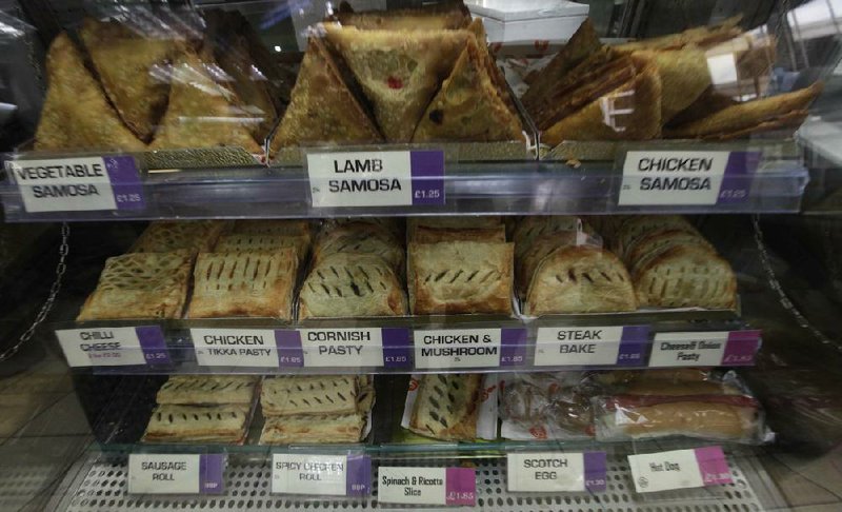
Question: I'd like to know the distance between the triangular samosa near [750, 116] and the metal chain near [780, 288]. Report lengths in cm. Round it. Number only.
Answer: 24

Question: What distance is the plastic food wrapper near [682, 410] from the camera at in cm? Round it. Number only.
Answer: 73

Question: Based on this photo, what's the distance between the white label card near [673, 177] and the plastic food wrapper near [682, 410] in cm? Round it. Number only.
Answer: 34

